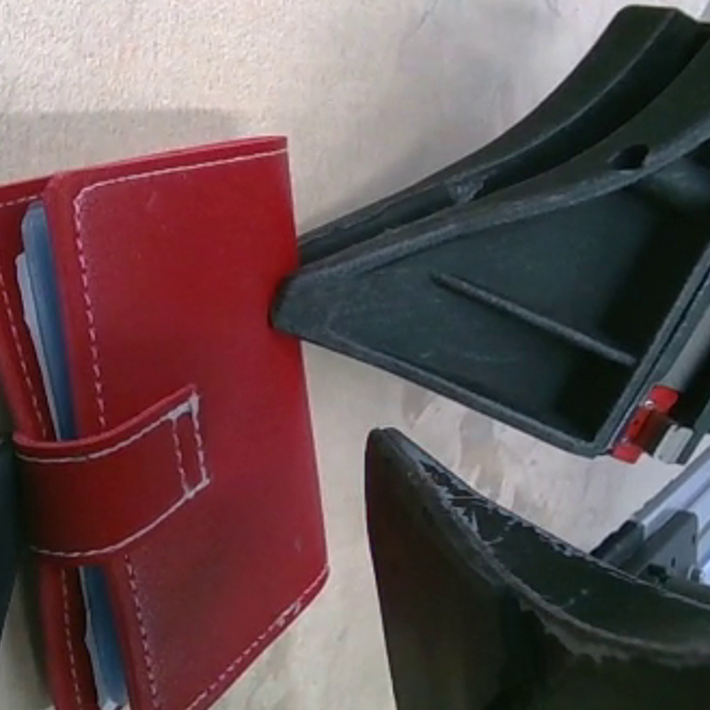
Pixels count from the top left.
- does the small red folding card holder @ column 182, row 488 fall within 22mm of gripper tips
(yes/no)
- yes
